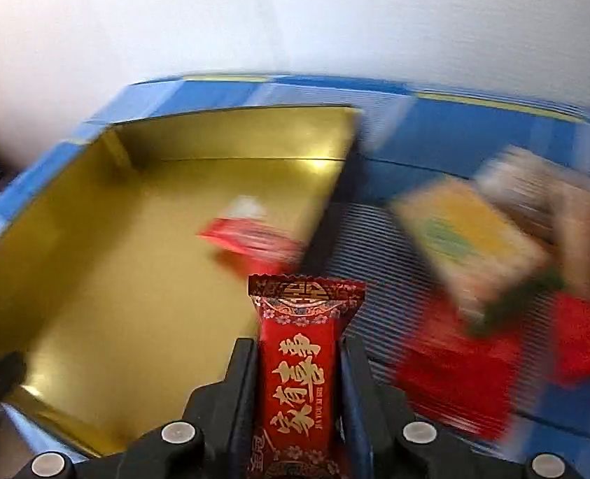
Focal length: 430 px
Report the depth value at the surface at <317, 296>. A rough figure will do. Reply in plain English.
Roughly 12 centimeters from the viewpoint.
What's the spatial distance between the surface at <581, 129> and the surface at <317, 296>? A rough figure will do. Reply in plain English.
roughly 30 centimeters
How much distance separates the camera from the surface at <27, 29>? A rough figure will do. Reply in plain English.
The surface at <27, 29> sits about 80 centimeters away.
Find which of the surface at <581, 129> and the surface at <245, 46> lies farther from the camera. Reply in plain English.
The surface at <245, 46> sits farther back.
